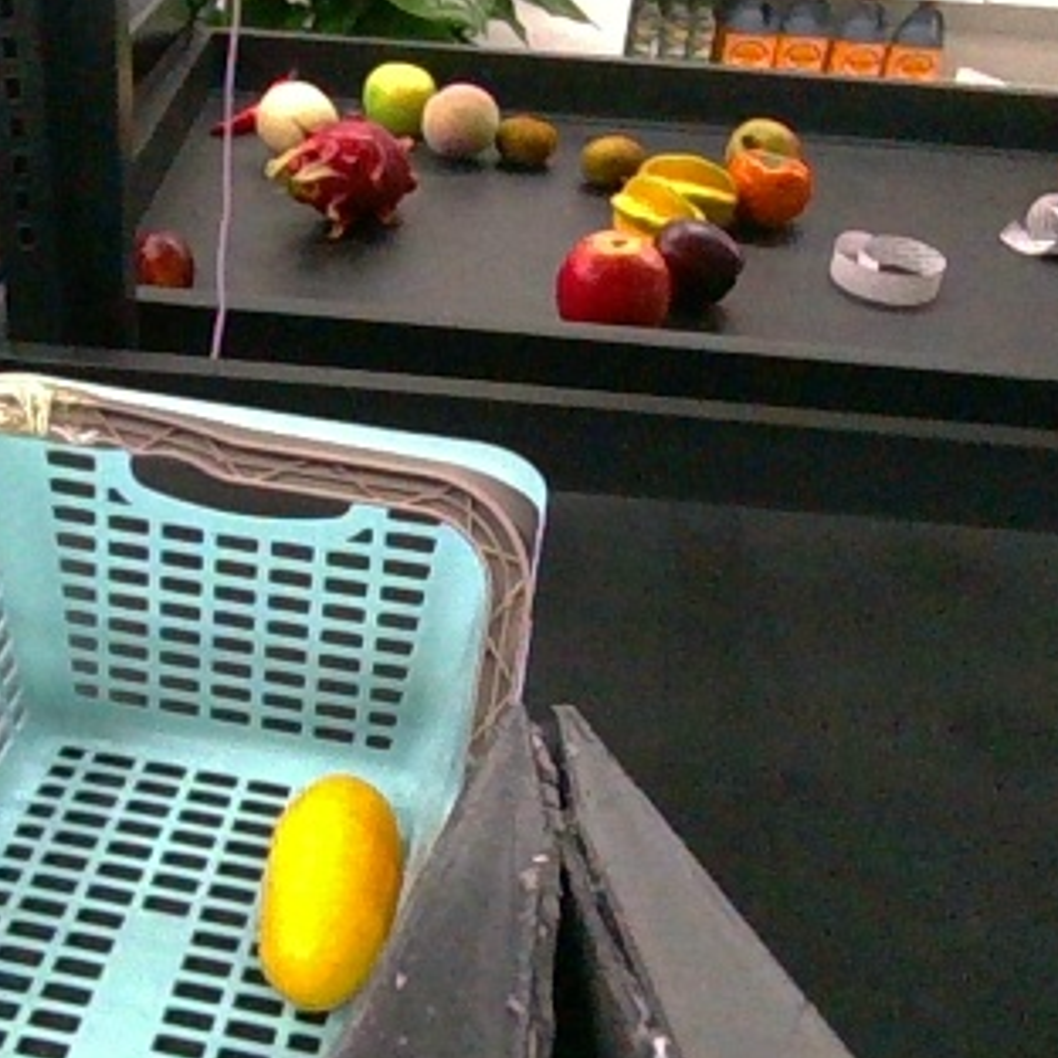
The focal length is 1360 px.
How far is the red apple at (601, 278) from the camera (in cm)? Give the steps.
Actual span ≈ 9.3 cm
Opposite edges: (557, 278), (669, 278)
Apparent span = 669 - 557 = 112 px
Depth = focal length × actual span / apparent span = 1360 × 9.3 / 112 = 112.9 cm
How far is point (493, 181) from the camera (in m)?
1.453
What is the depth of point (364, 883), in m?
0.580
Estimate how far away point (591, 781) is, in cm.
8.7
